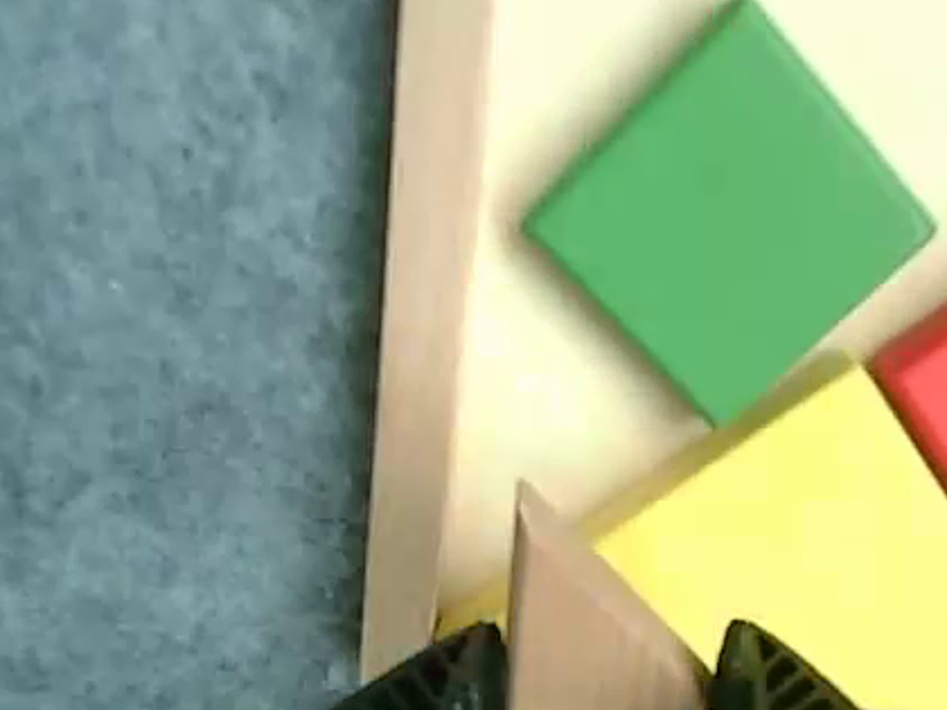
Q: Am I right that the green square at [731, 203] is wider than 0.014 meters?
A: Yes.
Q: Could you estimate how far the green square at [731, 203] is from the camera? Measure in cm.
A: Approximately 11.8 centimeters.
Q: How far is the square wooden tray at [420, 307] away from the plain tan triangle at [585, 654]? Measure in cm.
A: Approximately 4.6 centimeters.
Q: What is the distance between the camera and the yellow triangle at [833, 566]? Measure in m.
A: Approximately 0.136 meters.
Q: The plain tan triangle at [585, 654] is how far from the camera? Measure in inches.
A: Approximately 4.5 inches.
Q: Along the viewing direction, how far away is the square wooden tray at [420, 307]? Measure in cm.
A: Approximately 12.4 centimeters.
